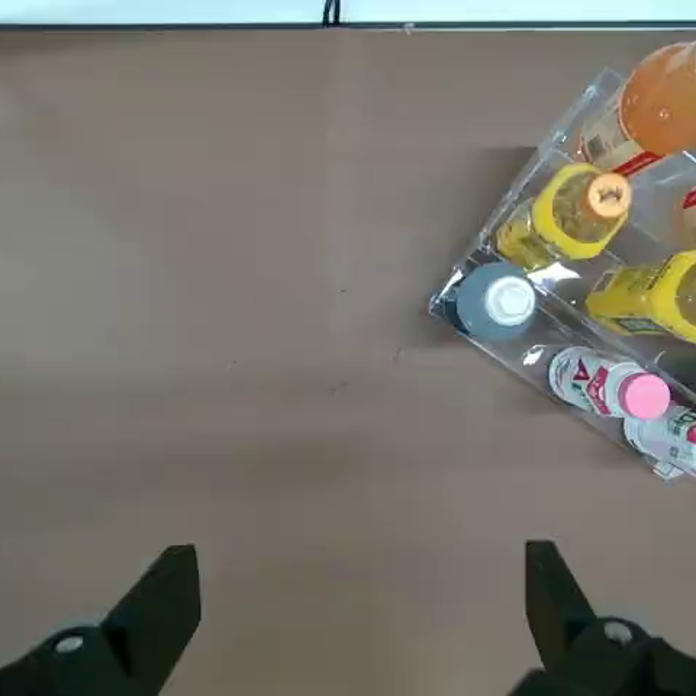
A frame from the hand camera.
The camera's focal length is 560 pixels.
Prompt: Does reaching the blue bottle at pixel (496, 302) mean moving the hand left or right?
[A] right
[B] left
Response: A

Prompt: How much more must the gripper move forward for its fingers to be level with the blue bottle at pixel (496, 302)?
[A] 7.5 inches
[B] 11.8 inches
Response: B

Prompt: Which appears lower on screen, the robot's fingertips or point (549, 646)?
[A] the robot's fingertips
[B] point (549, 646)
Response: B

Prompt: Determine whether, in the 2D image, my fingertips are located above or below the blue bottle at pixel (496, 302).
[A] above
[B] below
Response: B

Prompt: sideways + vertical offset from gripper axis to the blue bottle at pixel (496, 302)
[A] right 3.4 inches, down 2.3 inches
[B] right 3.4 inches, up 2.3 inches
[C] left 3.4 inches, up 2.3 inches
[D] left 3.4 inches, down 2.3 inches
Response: B

